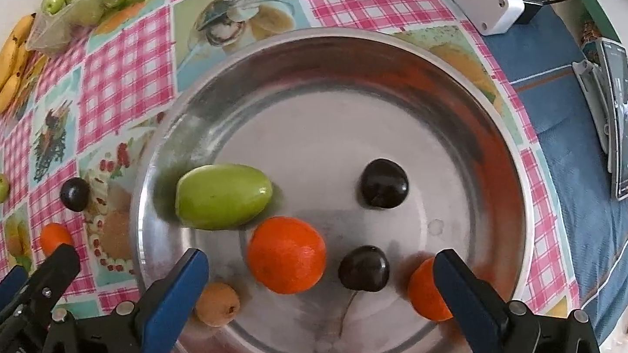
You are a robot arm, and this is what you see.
If you pan a magnifier upward starting at the photo's bottom edge, which of the oblong green fruit at x=225, y=197 or the tan fruit at x=218, y=304 does it pass over first?

The tan fruit.

If this image loads line by line from the bottom up, which of the oblong green fruit at x=225, y=197 or the tan fruit at x=218, y=304 appears on screen first?

The tan fruit.

